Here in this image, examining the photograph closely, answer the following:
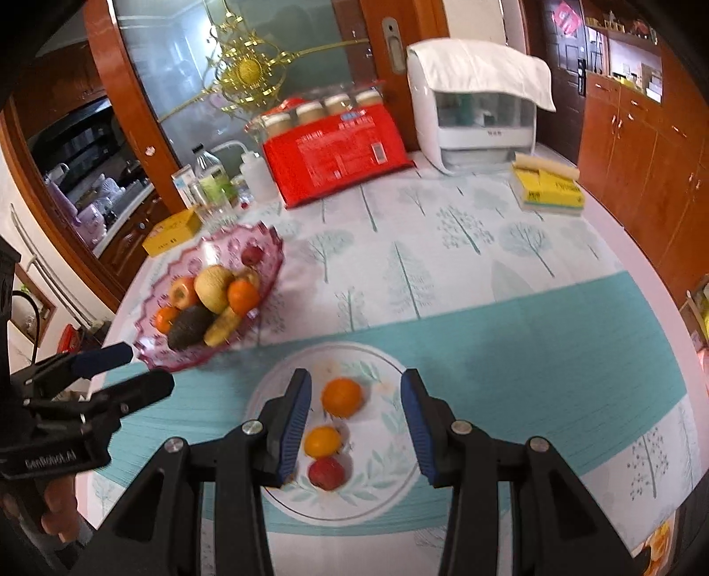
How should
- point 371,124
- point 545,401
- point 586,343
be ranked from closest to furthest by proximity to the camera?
1. point 545,401
2. point 586,343
3. point 371,124

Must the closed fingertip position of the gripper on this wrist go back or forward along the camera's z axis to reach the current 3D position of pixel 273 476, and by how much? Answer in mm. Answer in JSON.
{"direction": "back", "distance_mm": 66}

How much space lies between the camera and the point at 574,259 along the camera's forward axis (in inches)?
12.34

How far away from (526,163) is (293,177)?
1.465 ft

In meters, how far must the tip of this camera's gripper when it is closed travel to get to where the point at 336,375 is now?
0.172

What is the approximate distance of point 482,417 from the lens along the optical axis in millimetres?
230

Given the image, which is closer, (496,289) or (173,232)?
(496,289)

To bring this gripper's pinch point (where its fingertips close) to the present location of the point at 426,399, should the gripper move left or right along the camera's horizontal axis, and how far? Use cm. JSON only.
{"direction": "right", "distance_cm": 2.5}

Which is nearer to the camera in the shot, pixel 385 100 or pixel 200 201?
pixel 385 100

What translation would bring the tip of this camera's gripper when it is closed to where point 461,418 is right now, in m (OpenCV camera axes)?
(0.103, 0.075, 0.106)

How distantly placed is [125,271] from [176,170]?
948 millimetres

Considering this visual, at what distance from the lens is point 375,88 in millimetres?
447

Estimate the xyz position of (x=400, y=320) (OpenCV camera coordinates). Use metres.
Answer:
(0.053, 0.018, 0.321)

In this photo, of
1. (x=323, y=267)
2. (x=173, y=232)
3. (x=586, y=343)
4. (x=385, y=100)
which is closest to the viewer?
(x=586, y=343)

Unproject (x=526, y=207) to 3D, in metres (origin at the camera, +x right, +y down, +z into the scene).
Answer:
(0.307, -0.175, 0.393)

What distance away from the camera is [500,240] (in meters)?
0.367

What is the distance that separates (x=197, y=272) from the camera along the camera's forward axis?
0.426 meters

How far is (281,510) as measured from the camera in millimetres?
208

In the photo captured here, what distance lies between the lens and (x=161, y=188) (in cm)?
64.0

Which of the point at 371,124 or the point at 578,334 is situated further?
the point at 371,124

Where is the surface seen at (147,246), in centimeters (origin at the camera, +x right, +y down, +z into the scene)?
(-58.2, -16.4, 57.9)

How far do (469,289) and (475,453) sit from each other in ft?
0.954

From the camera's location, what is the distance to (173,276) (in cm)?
40.5

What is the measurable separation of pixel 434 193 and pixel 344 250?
0.216 metres

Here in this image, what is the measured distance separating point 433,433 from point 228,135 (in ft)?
2.653

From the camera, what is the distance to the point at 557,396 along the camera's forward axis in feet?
0.712

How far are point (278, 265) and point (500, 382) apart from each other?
0.946 feet
